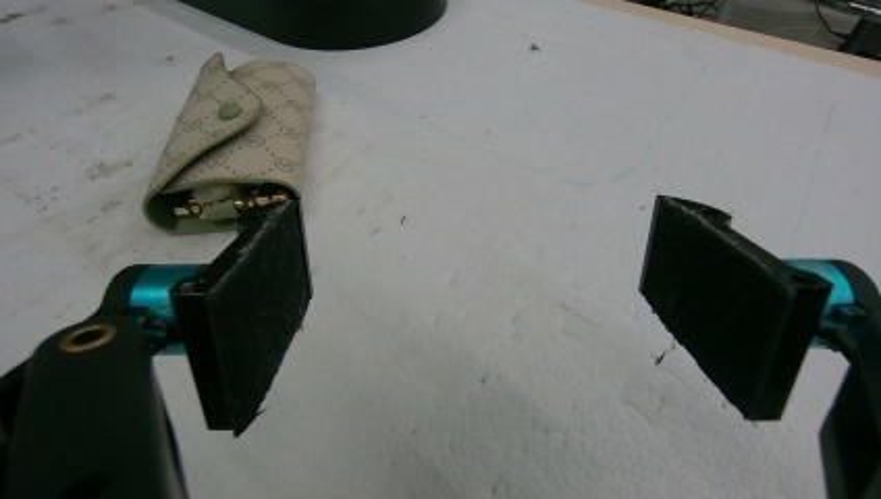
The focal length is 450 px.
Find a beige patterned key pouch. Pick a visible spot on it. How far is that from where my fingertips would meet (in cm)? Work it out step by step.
Where the fingertips would meet: pixel (475, 275), depth ≈ 11.2 cm
Beige patterned key pouch: pixel (233, 154), depth ≈ 18.8 cm
Ahead = object depth − fingertip depth = 18.8 − 11.2 = 7.6 cm
Right of the fingertips ≈ -9.5 cm
Down from the fingertips ≈ -4.6 cm
Total distance = √(ahead² + right² + down²) = √(7.6² + (-9.5)² + (-4.6)²) = 13.0 cm
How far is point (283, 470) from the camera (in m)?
0.13
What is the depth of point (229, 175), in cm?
18.1
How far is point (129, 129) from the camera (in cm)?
24.8
